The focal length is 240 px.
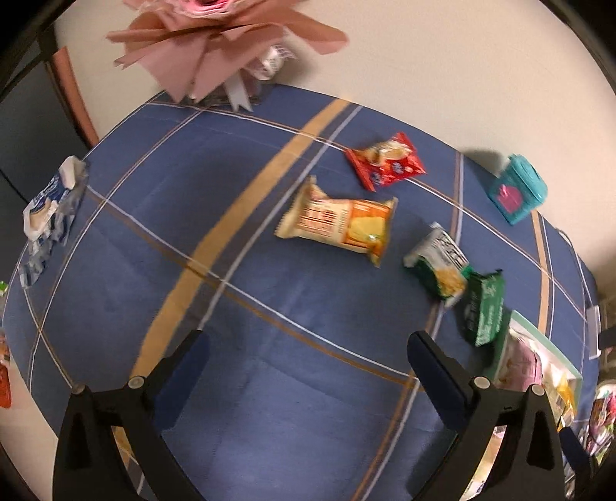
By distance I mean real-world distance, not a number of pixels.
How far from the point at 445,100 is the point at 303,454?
50.0cm

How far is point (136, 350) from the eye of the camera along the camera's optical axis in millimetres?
171

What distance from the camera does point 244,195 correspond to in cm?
24.6

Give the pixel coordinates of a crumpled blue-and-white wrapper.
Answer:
(50, 220)

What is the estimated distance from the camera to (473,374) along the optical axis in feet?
0.600

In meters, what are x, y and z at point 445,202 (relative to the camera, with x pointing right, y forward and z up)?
(0.183, 0.267, 0.083)

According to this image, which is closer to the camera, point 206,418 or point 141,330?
point 206,418

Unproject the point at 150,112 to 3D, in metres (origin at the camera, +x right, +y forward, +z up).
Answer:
(-0.317, 0.326, 0.309)

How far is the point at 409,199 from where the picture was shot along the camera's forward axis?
0.858ft

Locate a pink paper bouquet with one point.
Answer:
(216,50)

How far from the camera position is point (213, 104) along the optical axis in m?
0.324

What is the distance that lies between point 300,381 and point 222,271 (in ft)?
0.392

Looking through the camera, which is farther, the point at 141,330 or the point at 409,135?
the point at 409,135

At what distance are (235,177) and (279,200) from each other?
0.065 m

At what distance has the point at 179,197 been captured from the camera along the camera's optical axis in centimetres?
24.1

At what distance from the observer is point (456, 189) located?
28.2 cm

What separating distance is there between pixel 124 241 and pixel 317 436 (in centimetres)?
28.2

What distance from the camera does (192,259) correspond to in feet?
0.697

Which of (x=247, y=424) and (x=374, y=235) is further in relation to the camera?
(x=374, y=235)
